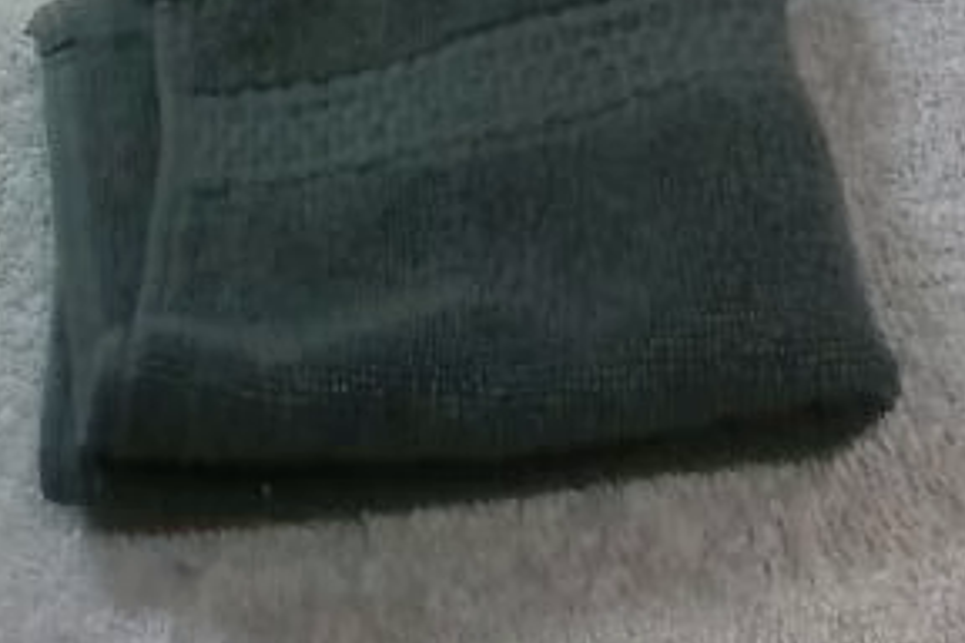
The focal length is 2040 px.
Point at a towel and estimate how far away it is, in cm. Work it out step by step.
Pixel: (443, 182)
Edge pixels: (54, 221), (810, 110)
Span in the image = sqrt((810 - 54)^2 + (221 - 110)^2) = 764 px
True span ≈ 12.9 cm
Distance = focal length * true span / span in the image = 2040 * 12.9 / 764 = 34.4 cm
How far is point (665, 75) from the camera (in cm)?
34.4
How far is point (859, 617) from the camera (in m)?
0.288
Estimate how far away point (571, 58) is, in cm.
35.0
